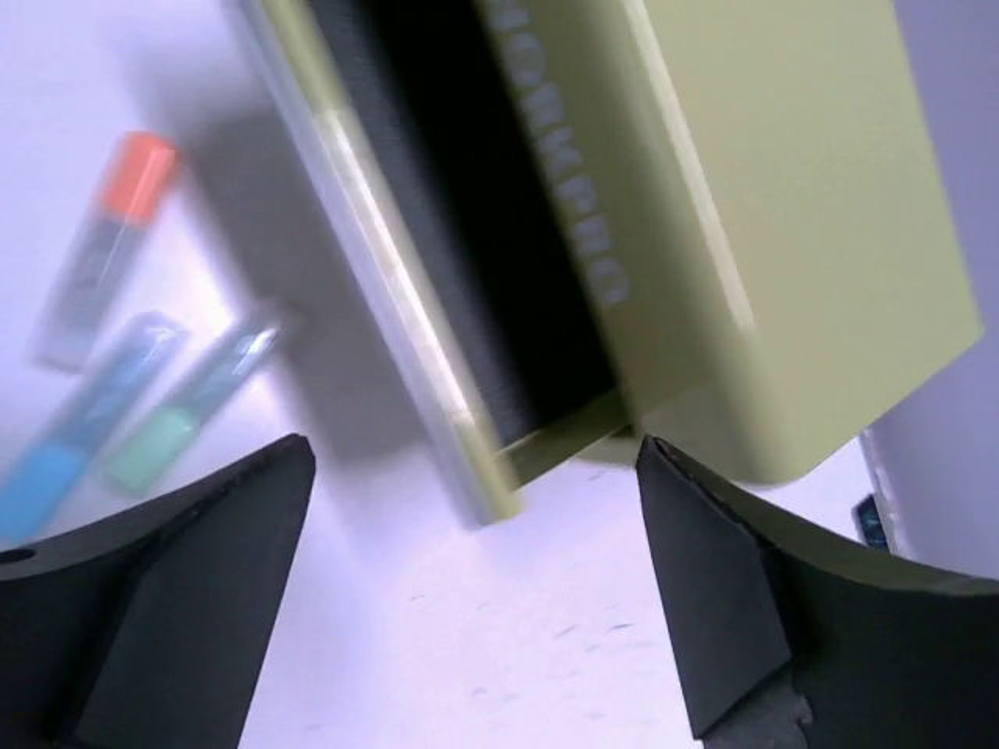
How far left or right should I steer the arm to line up with the slim light blue pen at 36,484?
Left: 20.1 cm

camera to the pale brand label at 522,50 distance pls
21.9 cm

Must the end effector translate rightward to align with the pale brand label? Write 1 for yes and 0 for no.
1

Would a 8.2 cm advance of the TCP along its approach vector fall short of the slim light blue pen at 36,484? Write 1 for yes and 0 for no.
0

